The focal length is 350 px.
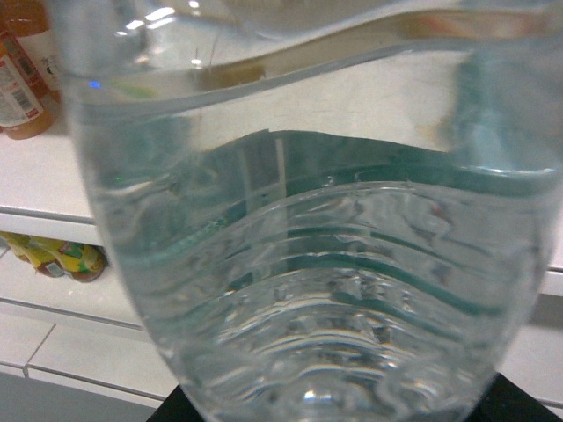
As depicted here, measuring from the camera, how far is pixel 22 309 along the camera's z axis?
0.656m

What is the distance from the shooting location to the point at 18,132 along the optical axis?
49.3 cm

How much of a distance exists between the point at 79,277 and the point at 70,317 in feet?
0.238

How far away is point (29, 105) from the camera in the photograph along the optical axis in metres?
0.482

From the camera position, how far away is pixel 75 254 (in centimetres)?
61.3

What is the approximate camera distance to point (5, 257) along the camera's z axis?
733 millimetres

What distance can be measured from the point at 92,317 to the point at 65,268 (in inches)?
4.00

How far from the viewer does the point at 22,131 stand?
1.615ft

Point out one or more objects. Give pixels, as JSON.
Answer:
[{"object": "clear ribbed water bottle", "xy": [308, 265]}]

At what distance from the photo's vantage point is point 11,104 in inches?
18.30

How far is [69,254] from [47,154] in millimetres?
202

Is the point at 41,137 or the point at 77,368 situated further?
the point at 77,368

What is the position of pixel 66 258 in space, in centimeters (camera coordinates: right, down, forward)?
(-38.9, 6.3, 61.0)

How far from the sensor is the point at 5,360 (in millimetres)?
723

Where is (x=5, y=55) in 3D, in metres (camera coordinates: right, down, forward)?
(-0.371, -0.218, 0.456)

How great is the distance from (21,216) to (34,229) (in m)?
0.019
